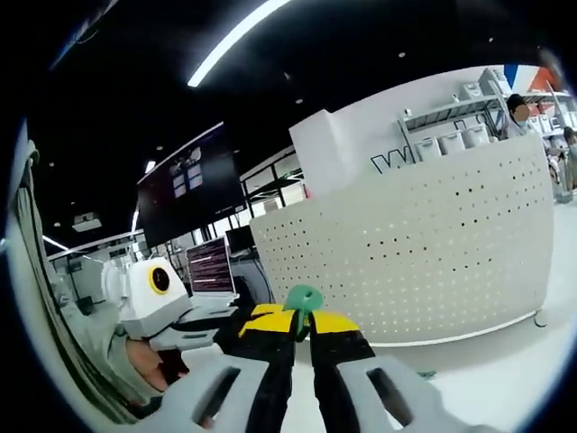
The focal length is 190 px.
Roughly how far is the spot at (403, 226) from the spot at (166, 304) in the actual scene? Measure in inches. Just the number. 13.4
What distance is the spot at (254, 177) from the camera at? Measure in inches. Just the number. 182.5
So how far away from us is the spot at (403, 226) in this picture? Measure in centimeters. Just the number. 28.9
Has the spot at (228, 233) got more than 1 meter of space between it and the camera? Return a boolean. True
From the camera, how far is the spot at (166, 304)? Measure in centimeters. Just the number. 12.7
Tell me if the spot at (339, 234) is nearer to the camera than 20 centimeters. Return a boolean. False
